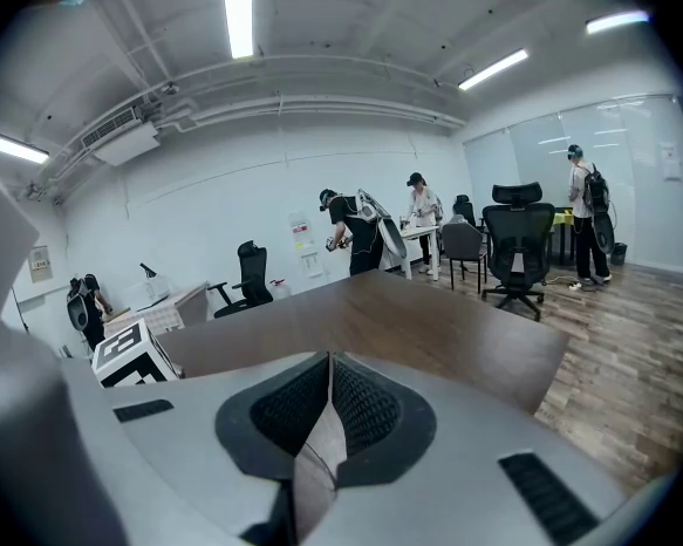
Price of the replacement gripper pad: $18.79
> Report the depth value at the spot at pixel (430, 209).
It's about 2.31 metres away.
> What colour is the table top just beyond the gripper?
The table top is brown.
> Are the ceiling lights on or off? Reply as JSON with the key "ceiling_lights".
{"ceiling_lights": "on"}
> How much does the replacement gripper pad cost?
$18.79
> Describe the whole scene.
This is a wide-angle view of a white-walled room with a wood-look floor, seen from above a gripper. Several people wearing headgear, some with backpack-like gear, are standing at tables around the room. There are office chairs, and pipes and long lights run across the ceiling.
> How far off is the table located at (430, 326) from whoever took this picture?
Roughly 0.39 metres.
